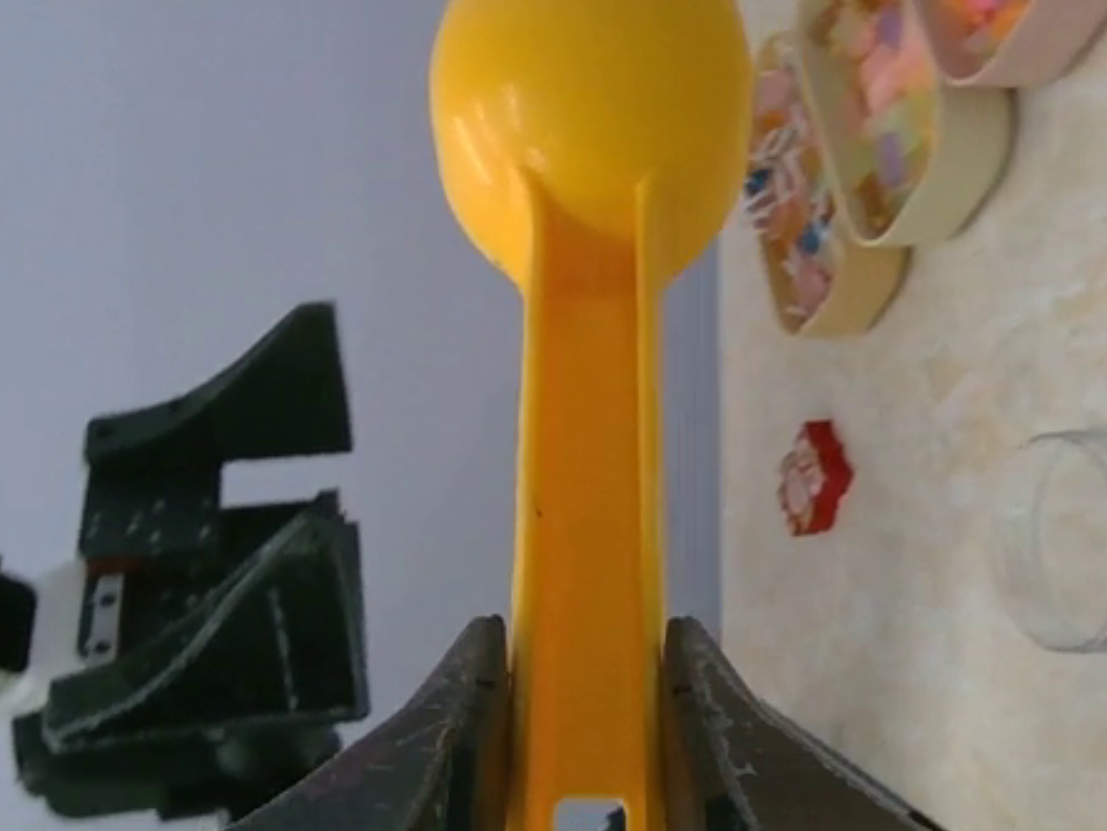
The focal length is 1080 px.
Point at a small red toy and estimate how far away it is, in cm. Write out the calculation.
Location: (819, 470)
Edges: (815, 420), (815, 532)
Size in the image = 532 - 420 = 112 px
Real size ≈ 7.2 cm
Distance from the camera = focal length * real size / size in the image = 1080 * 7.2 / 112 = 69.4 cm
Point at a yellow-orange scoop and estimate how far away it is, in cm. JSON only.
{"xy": [589, 51], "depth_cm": 16.8}
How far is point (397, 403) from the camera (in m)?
0.87
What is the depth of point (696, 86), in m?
0.17
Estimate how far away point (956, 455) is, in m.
0.56
